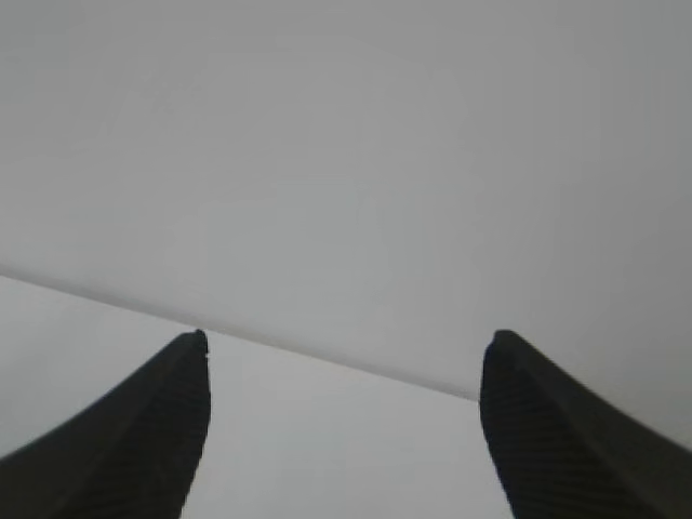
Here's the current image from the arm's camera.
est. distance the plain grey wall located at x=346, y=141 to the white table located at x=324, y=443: 0.31 meters
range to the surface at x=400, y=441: 0.56 meters
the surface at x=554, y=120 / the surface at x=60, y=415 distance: 0.54 meters
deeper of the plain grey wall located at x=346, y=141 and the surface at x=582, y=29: the plain grey wall located at x=346, y=141
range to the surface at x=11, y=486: 0.07 meters
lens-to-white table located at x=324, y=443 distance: 0.54 meters
